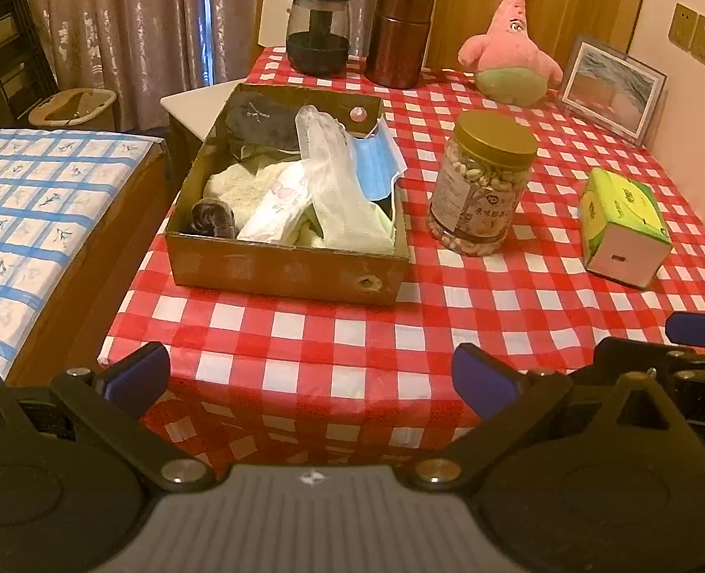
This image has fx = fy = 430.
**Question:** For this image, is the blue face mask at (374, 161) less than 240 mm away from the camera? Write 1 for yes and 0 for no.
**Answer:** 0

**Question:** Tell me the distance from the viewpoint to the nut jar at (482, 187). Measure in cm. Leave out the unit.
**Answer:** 41.3

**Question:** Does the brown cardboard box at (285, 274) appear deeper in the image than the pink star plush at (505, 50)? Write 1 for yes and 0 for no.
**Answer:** 0

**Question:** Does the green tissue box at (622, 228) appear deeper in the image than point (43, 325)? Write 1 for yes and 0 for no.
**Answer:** 0

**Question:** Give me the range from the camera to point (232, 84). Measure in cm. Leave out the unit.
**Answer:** 140.4

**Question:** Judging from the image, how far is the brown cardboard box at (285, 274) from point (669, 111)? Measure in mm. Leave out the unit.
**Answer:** 852

